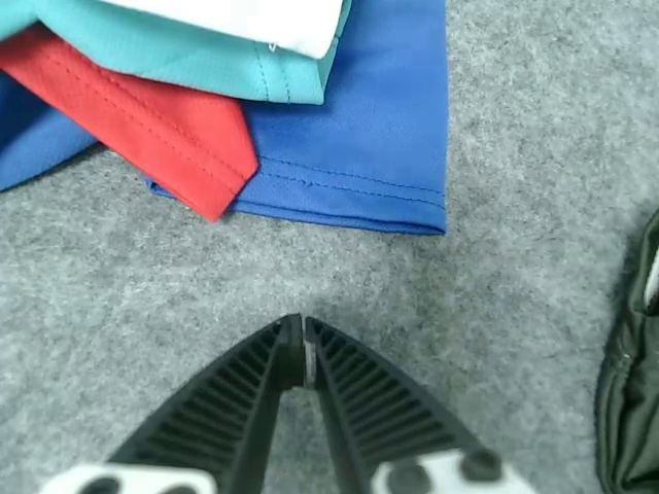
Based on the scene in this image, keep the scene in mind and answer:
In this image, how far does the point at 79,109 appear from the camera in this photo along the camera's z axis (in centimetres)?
13.1

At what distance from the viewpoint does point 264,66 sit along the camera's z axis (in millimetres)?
139

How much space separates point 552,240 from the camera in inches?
7.26

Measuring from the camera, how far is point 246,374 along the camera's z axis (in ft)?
0.339

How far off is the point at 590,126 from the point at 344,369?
16.8cm

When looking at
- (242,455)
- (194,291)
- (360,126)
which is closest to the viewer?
(242,455)

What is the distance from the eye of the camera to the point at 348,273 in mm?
164

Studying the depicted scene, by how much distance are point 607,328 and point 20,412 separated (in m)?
0.202

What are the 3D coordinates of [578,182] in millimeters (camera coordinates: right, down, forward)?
(104, -27, 194)

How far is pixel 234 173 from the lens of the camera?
0.150m

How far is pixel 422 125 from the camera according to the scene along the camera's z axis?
0.180 meters

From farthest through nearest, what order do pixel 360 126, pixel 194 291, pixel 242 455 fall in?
pixel 360 126 > pixel 194 291 > pixel 242 455

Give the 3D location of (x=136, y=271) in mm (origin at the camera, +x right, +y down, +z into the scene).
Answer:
(-61, 7, 149)

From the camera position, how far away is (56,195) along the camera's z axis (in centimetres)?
14.9

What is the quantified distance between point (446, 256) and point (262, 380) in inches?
3.86

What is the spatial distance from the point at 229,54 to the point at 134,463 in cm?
10.5

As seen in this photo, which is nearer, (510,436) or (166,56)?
(166,56)

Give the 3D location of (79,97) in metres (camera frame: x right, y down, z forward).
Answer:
(-0.069, -0.042, 0.130)

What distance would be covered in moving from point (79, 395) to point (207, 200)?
0.069m

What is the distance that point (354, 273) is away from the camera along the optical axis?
16.4 cm

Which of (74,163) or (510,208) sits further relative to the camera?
(510,208)

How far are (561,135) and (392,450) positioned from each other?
17.0 cm
